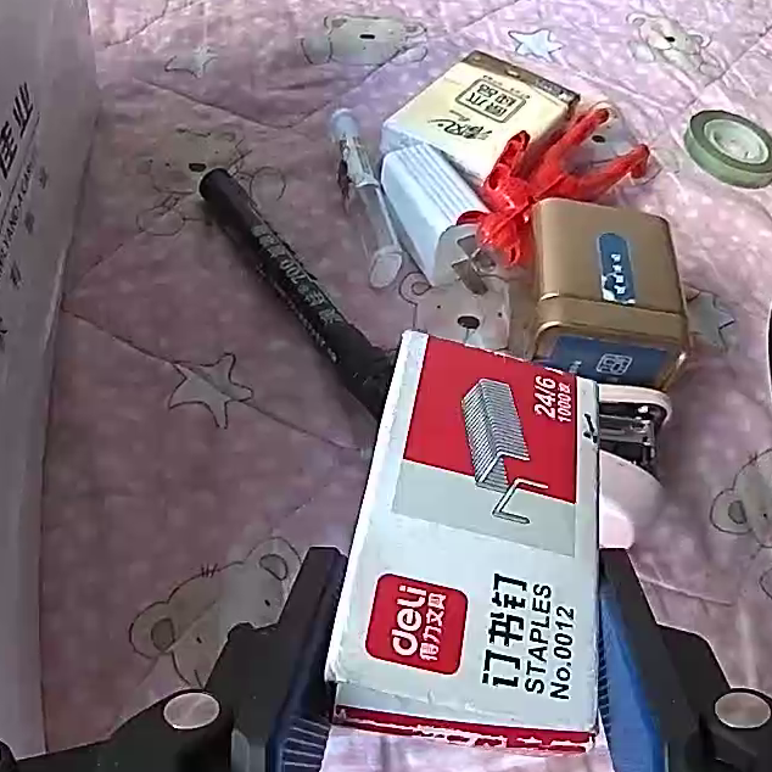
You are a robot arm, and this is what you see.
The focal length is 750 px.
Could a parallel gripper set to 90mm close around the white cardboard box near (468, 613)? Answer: Yep.
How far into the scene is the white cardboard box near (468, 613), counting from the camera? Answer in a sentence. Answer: From the viewpoint of this photo, the white cardboard box near (468, 613) is 100mm away.
